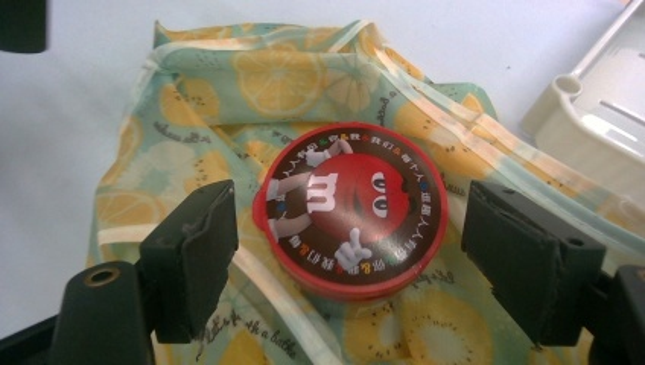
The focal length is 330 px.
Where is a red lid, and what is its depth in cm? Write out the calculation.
Location: (350, 206)
Endpoints: (289, 146), (418, 275)
Apparent size = √((418 - 289)² + (275 - 146)²) = 182 px
True size ≈ 6.4 cm
Depth = focal length × true size / apparent size = 330 × 6.4 / 182 = 11.6 cm
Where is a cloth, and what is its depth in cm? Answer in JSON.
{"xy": [245, 84], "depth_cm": 18.5}
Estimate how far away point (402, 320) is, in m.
0.156
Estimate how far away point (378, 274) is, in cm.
10.2
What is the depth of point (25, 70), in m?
0.249
